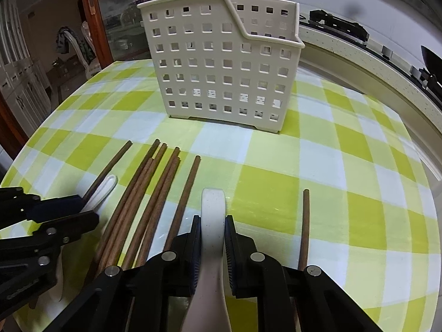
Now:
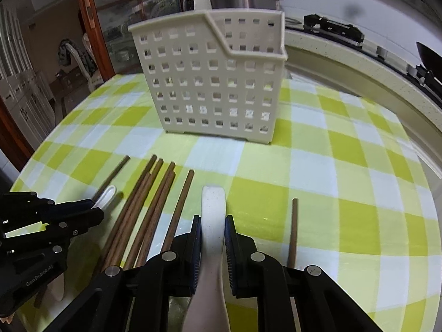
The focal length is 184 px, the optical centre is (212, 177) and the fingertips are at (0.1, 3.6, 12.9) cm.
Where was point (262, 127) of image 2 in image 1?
[272, 115]
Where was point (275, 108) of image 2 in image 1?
[288, 96]
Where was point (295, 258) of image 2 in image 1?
[308, 250]
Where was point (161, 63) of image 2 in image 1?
[171, 43]
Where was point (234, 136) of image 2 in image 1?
[243, 123]
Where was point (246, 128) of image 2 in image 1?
[256, 115]
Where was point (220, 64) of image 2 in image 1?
[234, 47]
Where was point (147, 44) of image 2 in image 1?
[157, 22]
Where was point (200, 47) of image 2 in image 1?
[214, 28]
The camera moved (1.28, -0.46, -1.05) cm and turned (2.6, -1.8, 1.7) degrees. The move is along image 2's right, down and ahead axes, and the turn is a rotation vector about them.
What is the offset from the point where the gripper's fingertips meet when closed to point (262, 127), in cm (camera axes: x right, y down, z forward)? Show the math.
Match in image 1: (272, 115)
Lens distortion: too large to triangulate
Estimated depth ≈ 19.3 cm
Right of the camera ≈ 5.5 cm
Down from the camera ≈ -5.6 cm
Offset = (right, down, depth) − fingertips = (5.5, -5.6, 19.3) − (0.1, 3.6, 12.9) = (5.4, -9.2, 6.4) cm
Would the fingertips close on that exact spot? no
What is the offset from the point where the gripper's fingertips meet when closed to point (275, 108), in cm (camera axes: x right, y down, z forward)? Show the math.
Match in image 1: (288, 96)
Lens distortion: too large to triangulate
Estimated depth ≈ 16.6 cm
Right of the camera ≈ 6.3 cm
Down from the camera ≈ -6.8 cm
Offset = (right, down, depth) − fingertips = (6.3, -6.8, 16.6) − (0.1, 3.6, 12.9) = (6.2, -10.4, 3.7) cm
Would the fingertips close on that exact spot? no
